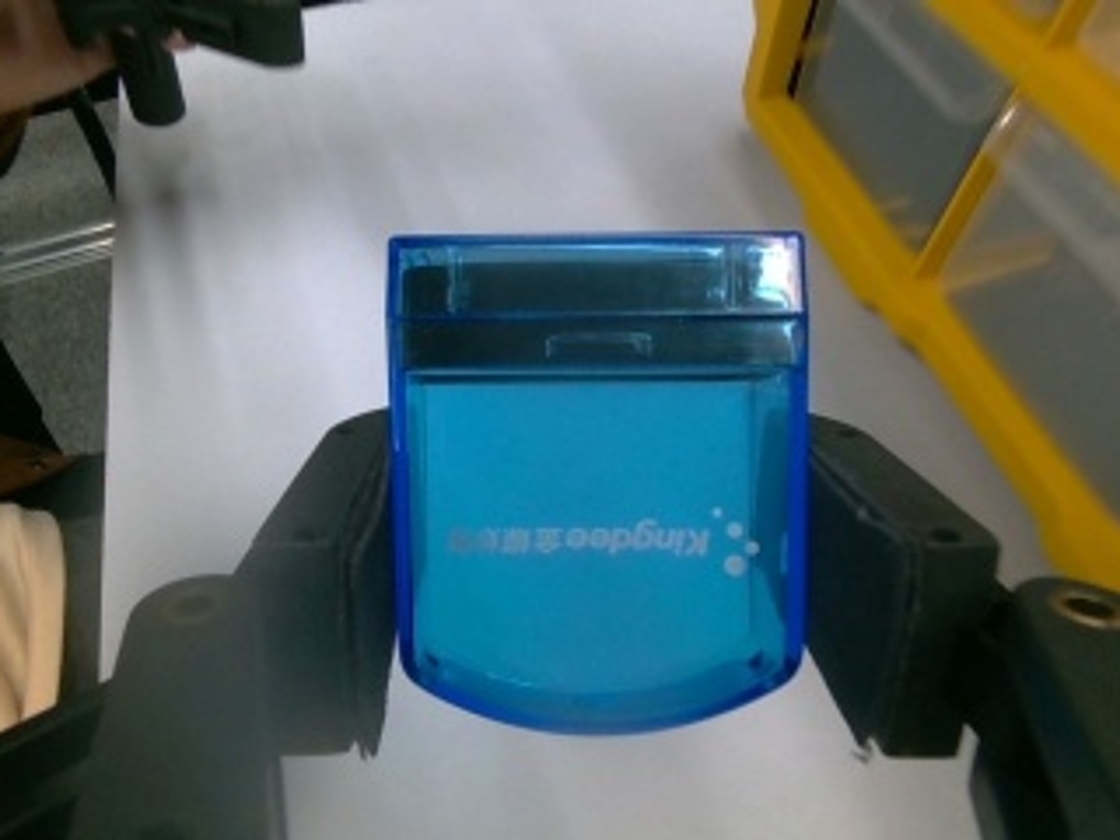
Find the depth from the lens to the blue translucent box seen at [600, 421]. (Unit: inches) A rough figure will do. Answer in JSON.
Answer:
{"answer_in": 3}
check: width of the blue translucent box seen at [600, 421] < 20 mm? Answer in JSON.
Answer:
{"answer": false}
